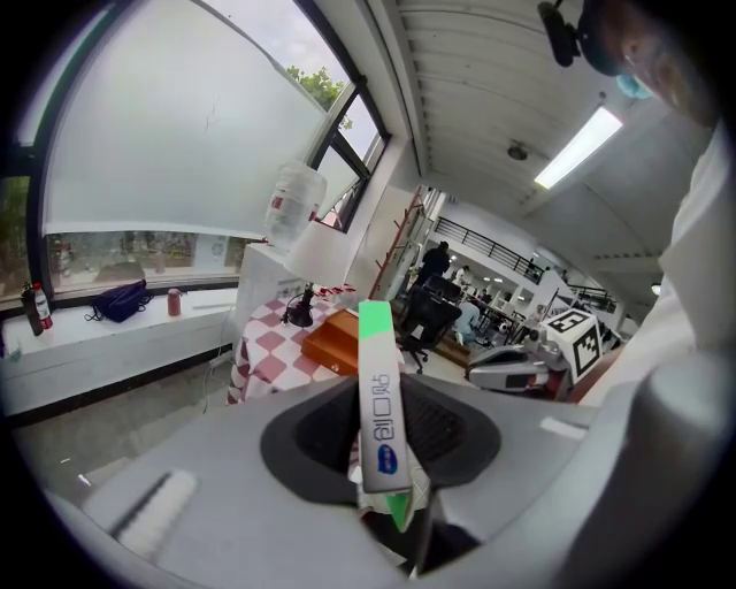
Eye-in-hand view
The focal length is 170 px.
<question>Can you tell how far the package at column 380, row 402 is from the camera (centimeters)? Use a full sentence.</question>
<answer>The distance from the camera to the package at column 380, row 402 is 9.4 centimeters.</answer>
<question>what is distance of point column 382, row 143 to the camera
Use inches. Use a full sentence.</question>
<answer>The distance from the camera to point column 382, row 143 is 75.1 inches.</answer>
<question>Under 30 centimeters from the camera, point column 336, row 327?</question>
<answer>no</answer>
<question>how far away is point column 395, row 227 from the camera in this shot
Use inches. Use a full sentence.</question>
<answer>The camera sees point column 395, row 227 at a depth of 79.1 inches.</answer>
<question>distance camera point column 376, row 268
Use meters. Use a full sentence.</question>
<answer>The camera is separated from point column 376, row 268 by 2.127 meters.</answer>
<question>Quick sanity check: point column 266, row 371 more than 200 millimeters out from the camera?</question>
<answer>yes</answer>
